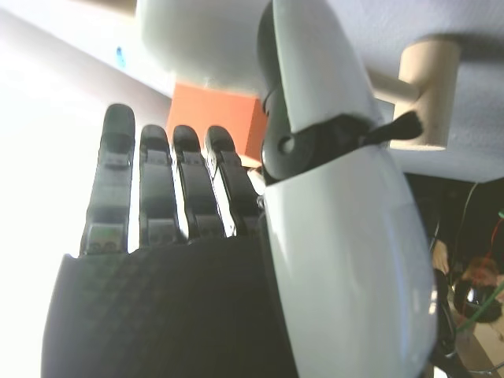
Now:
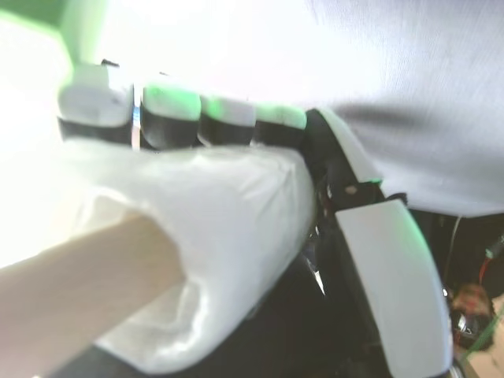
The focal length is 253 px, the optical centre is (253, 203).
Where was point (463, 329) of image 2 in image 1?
[471, 301]
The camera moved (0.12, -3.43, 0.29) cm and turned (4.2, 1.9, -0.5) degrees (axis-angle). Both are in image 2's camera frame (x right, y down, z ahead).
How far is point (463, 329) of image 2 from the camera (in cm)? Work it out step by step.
In image 1: (471, 301)
Lens distortion: too large to triangulate
Depth ≈ 81.8 cm
